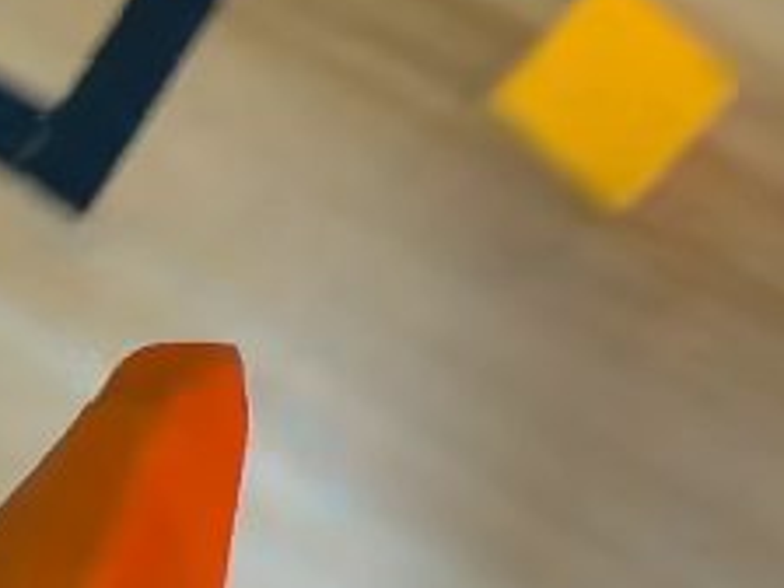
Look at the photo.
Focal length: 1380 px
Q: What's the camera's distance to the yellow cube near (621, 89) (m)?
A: 0.298 metres or so.
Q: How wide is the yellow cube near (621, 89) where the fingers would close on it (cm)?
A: roughly 3.9 centimetres
